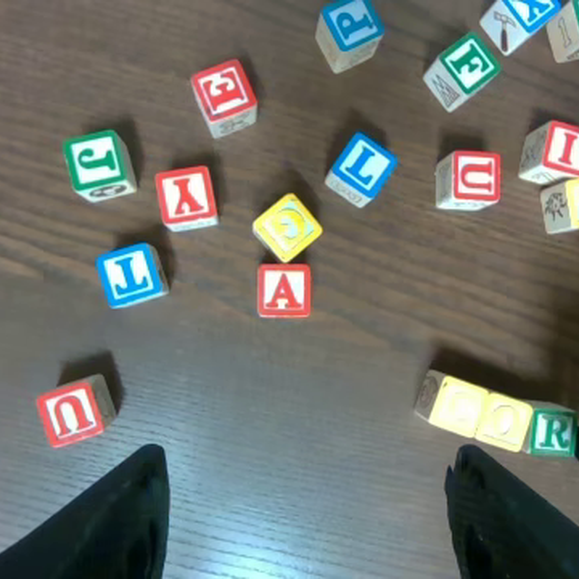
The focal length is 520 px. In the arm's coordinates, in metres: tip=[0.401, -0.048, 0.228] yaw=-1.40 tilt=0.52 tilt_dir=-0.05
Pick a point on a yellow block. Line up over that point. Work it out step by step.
Yellow block: pixel (288, 230)
Spot straight below the gripper: (254, 360)
Offset right in the picture ≈ 0.018 m
Offset up in the picture ≈ 0.078 m
Picture right, in the arm's axes = (cos(yaw), sin(yaw)) = (cos(-1.40), sin(-1.40)) = (0.170, -0.985)
Picture up, in the arm's axes = (-sin(yaw), cos(yaw)) = (0.985, 0.170)
Move = offset right × picture right + offset up × picture up = 0.018 × (0.170, -0.985) + 0.078 × (0.985, 0.170) = (0.080, -0.004) m
New position = tip + move = (0.401, -0.048) + (0.080, -0.004) = (0.481, -0.052) m
Distance to move = √(0.080² + (-0.004)²) = 0.080 m
Lined up before the move (within 0.02 m)? 0.080 ≥ 0.02, so no
